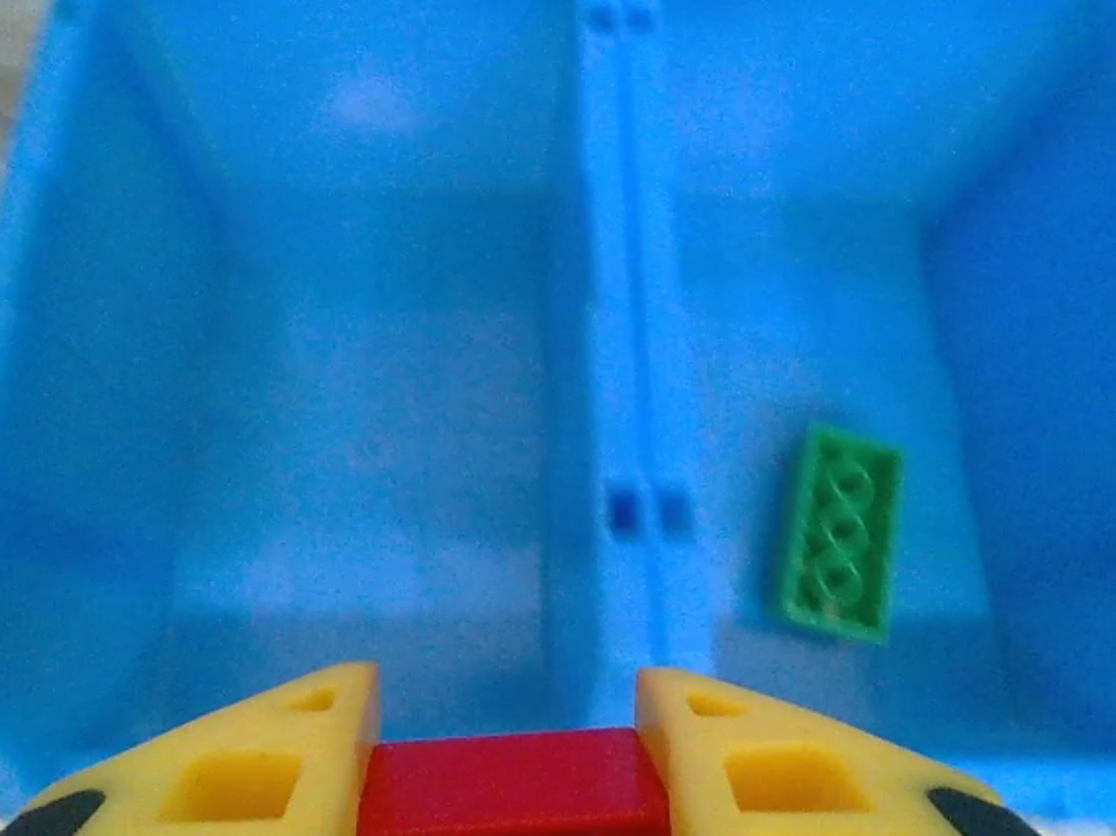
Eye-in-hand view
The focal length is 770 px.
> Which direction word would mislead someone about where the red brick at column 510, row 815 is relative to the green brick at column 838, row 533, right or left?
Right.
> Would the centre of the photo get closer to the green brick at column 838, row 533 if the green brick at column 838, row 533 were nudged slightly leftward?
Yes.
